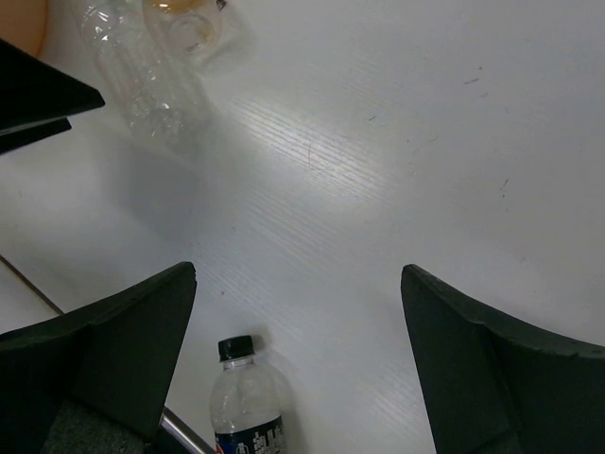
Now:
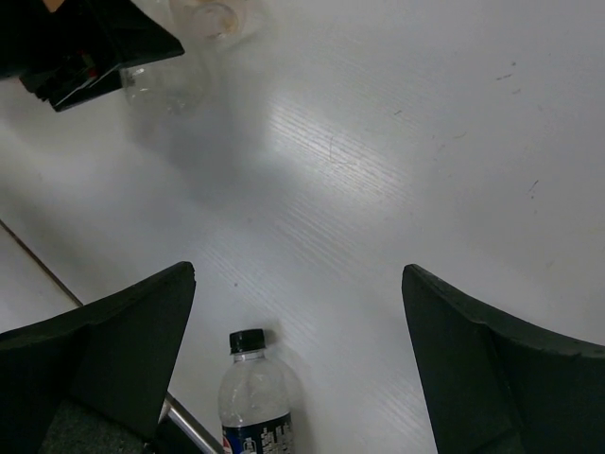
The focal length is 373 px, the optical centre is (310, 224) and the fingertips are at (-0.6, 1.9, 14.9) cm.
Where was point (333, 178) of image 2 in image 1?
[312, 184]
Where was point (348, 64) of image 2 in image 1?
[323, 73]
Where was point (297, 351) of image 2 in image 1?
[285, 355]
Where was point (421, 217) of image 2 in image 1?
[400, 219]
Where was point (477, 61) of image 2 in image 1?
[446, 66]
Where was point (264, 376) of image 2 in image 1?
[254, 381]
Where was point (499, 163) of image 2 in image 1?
[471, 164]
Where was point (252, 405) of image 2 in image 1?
[243, 410]
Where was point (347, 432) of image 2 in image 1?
[337, 432]
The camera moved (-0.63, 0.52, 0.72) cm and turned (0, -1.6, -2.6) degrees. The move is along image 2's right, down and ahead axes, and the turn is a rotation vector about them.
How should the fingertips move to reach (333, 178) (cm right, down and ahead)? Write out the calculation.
Match in image 1: (312, 184)
Lens distortion: small
With the camera's turn undone = (312, 184) rotated by (0, 1.6, 2.6) degrees = (324, 184)
Parallax in x = 324 - 333 = -9 px, too small to triangulate
Depth by eye: about 31.9 cm
Right of the camera = (x - centre x) * depth / focal length = (333 - 310) * 31.9 / 373 = 2.0 cm
Down from the camera = (y - centre y) * depth / focal length = (178 - 224) * 31.9 / 373 = -3.9 cm
Offset = (right, down, depth) - fingertips = (2.0, -3.9, 31.9) - (-0.6, 1.9, 14.9) = (2.6, -5.8, 17.0) cm
If I closed now, would that point be between the fingertips? no
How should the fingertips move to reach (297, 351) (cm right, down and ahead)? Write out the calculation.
Match in image 1: (285, 355)
Lens distortion: small
With the camera's turn undone = (285, 355) rotated by (0, 1.6, 2.6) degrees = (290, 354)
Parallax in x = 290 - 297 = -7 px, too small to triangulate
Depth by eye: about 32.4 cm
Right of the camera = (x - centre x) * depth / focal length = (297 - 310) * 32.4 / 373 = -1.1 cm
Down from the camera = (y - centre y) * depth / focal length = (351 - 224) * 32.4 / 373 = 11.0 cm
Offset = (right, down, depth) - fingertips = (-1.1, 11.0, 32.4) - (-0.6, 1.9, 14.9) = (-0.5, 9.1, 17.5) cm
If I closed now, would that point be between the fingertips? no
